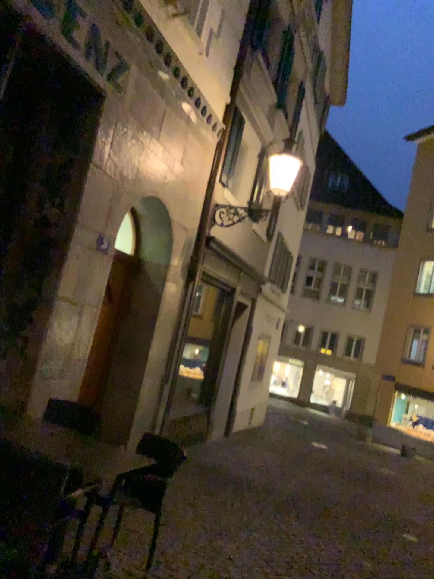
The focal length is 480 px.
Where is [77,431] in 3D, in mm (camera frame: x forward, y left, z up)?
(3684, 1062, -1133)

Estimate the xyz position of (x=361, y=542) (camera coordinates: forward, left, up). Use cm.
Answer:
(439, -132, -235)

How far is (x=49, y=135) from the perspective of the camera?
439 cm

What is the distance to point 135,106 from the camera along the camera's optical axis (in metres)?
4.82

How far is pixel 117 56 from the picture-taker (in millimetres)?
4422

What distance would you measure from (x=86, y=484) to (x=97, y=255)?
235 centimetres

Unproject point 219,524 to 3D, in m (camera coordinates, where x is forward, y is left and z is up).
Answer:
(4.30, -0.03, -2.15)

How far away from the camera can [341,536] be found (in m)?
4.48

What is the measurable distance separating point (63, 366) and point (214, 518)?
1987mm

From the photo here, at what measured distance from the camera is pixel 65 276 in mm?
4242

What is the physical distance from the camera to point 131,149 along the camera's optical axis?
4898mm

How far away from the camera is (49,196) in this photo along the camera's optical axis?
4285mm

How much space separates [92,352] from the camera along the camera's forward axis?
4848 mm

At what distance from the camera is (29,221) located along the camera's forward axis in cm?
428
